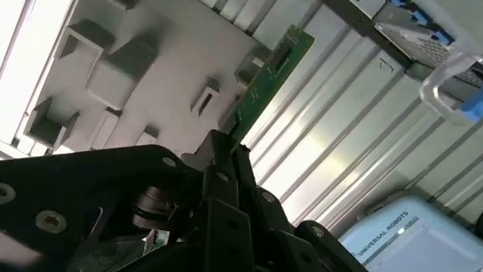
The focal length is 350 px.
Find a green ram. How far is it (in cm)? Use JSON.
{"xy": [271, 76], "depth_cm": 15.6}
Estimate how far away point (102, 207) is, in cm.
9.5
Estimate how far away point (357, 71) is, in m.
0.372
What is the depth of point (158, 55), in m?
0.361
